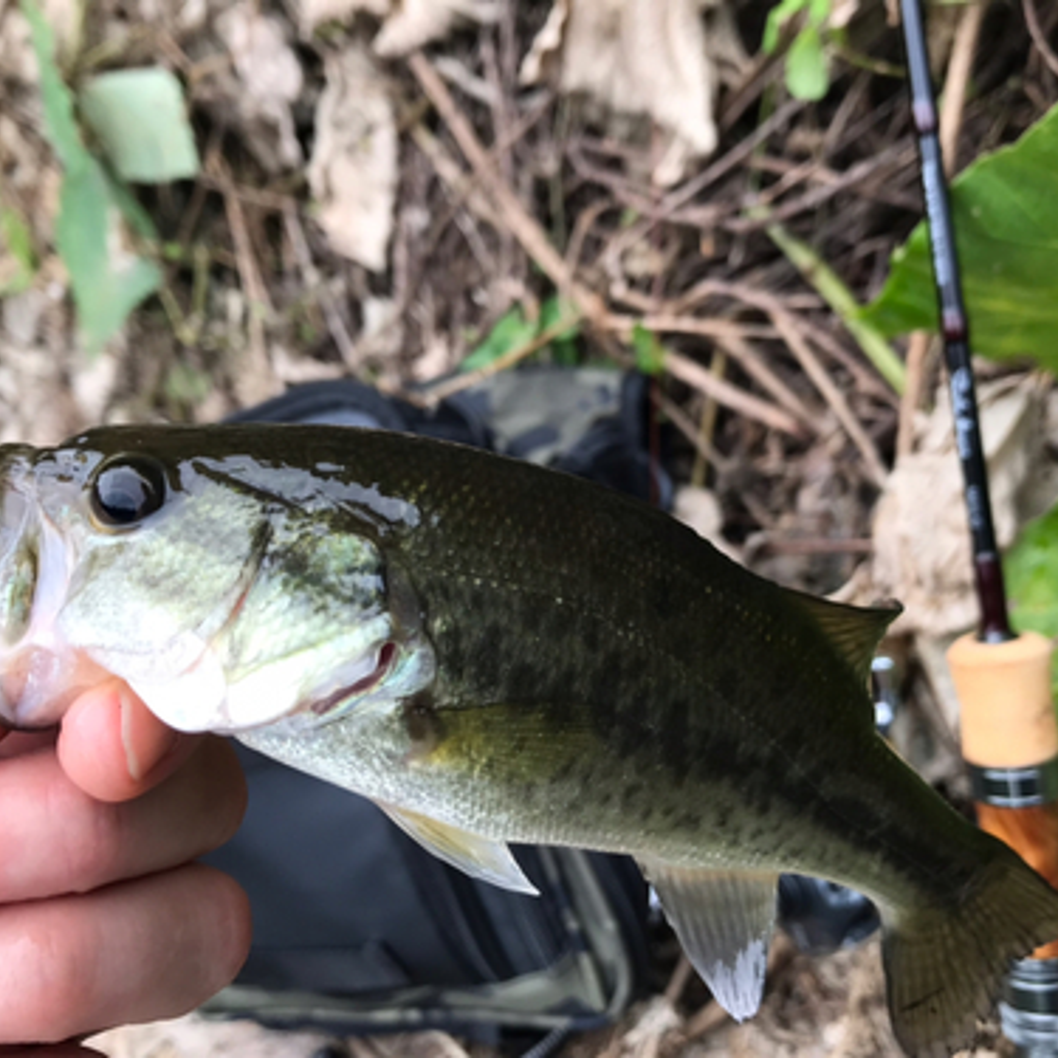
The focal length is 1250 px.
> How far does the camera sit from the twig at (503, 193)?
roughly 15.0 inches
> What's your best estimate of how long the cork rod grip is?
roughly 0.9 inches
